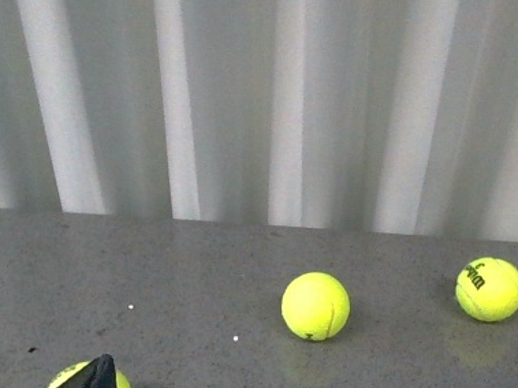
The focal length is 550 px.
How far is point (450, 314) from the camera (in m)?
0.605
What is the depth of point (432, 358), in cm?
54.0
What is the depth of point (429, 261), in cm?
70.7
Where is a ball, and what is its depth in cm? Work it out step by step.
Location: (315, 298)
Edges: (315, 272), (315, 340)
Size in pixels = 340 − 272 = 68 px
Real size ≈ 6.7 cm
Distance from the camera = focal length × real size / size in pixels = 550 × 6.7 / 68 = 54.2 cm
